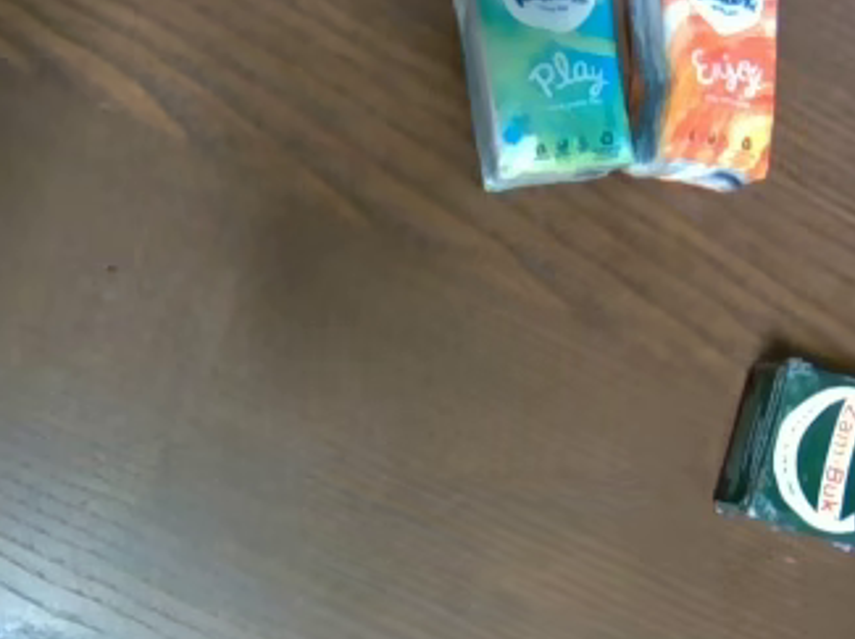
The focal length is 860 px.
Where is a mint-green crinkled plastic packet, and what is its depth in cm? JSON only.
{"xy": [540, 24], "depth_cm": 29.9}
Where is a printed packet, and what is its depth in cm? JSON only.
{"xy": [703, 14], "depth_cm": 30.2}
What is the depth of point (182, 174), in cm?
31.7
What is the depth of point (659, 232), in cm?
33.9
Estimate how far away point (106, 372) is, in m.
0.316
